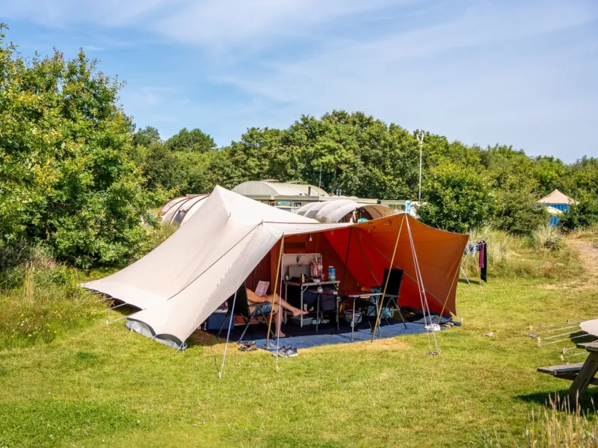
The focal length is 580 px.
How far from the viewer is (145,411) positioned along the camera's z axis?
5411 millimetres

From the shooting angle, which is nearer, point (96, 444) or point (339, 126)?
point (96, 444)

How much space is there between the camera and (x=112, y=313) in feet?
31.2

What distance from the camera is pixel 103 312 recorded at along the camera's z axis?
9327mm

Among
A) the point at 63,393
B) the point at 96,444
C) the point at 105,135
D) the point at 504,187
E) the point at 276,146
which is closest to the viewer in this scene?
the point at 96,444

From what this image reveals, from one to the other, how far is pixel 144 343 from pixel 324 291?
9.80ft

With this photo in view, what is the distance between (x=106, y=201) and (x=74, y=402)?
6.97 meters

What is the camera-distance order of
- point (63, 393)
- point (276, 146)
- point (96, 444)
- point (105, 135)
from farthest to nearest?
1. point (276, 146)
2. point (105, 135)
3. point (63, 393)
4. point (96, 444)

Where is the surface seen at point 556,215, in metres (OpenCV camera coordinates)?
(10.19, -0.34, 23.04)

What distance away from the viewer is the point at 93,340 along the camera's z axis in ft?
26.1

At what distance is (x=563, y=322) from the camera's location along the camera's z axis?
9.82m

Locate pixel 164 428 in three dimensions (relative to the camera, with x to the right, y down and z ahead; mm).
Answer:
(-1170, 1782, 5032)

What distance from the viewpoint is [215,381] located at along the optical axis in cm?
646

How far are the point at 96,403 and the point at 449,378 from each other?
3.80 metres

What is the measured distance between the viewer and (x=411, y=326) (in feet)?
32.0

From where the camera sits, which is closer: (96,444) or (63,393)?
(96,444)

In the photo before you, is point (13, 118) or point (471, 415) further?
point (13, 118)

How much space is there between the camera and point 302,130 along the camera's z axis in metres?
42.9

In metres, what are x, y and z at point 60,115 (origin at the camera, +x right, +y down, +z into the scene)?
(-5.13, -2.35, 12.42)

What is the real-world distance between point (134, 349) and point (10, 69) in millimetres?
6547

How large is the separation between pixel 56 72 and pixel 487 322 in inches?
403

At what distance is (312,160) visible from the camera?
4089 centimetres

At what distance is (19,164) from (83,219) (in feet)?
12.0
